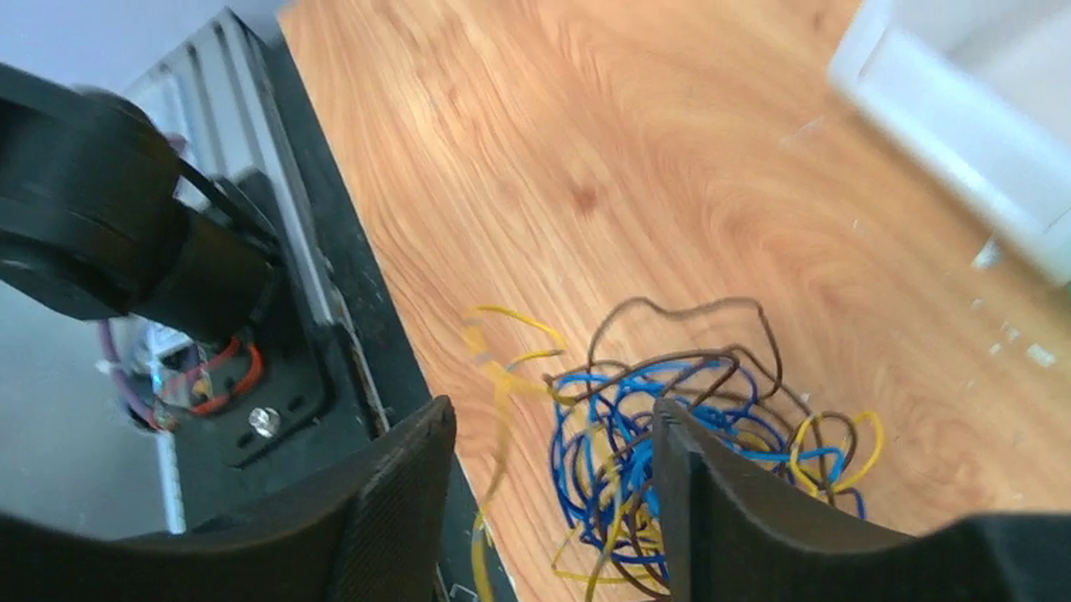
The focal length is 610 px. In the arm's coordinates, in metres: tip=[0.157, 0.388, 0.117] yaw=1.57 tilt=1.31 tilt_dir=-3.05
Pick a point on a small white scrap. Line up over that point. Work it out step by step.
Small white scrap: pixel (1039, 353)
Going straight down, the gripper lands at: (657, 489)
Gap right in the image ≈ 0.138 m
Gap up in the image ≈ 0.037 m
Image right, in the arm's axes = (cos(yaw), sin(yaw)) = (cos(1.57), sin(1.57)) = (0.001, 1.000)
Image up, in the arm's axes = (-sin(yaw), cos(yaw)) = (-1.000, 0.001)
Move = gap right × image right + gap up × image up = 0.138 × (0.001, 1.000) + 0.037 × (-1.000, 0.001) = (-0.037, 0.138) m
Target = tip + move = (0.157, 0.388) + (-0.037, 0.138) = (0.120, 0.526) m
Distance to move = √((-0.037)² + 0.138²) = 0.143 m
Lined up before moving (within 0.02 m)? 0.143 ≥ 0.02, so no
